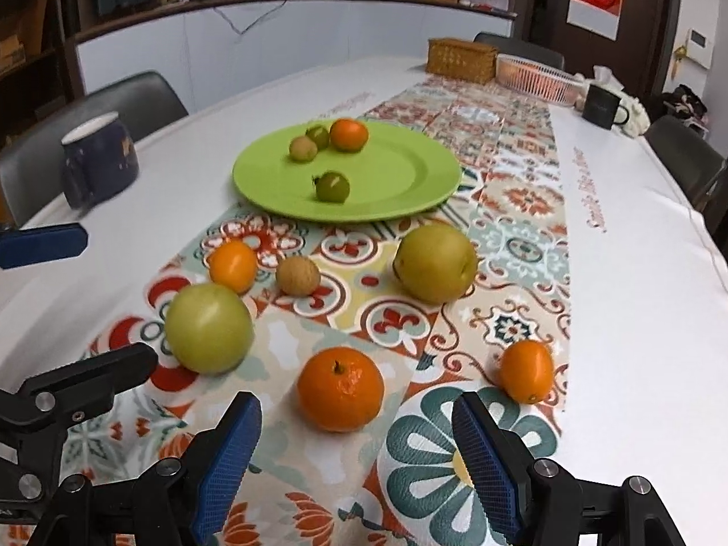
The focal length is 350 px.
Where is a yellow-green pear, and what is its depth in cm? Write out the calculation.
Location: (436, 263)
Edge pixels: (420, 300), (453, 225)
Span in the image = √((453 - 420)² + (300 - 225)²) = 82 px
Real span ≈ 4.8 cm
Depth = focal length × real span / span in the image = 350 × 4.8 / 82 = 20.5 cm
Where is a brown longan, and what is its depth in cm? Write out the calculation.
Location: (298, 276)
Edge pixels: (276, 276), (320, 276)
Span in the image = 320 - 276 = 44 px
Real span ≈ 2.7 cm
Depth = focal length × real span / span in the image = 350 × 2.7 / 44 = 21.5 cm
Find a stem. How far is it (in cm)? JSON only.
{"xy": [339, 368], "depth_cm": 15.0}
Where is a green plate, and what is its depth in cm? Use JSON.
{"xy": [409, 166], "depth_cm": 33.6}
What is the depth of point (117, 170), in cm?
30.5
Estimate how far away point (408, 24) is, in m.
1.455
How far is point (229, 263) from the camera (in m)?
0.206
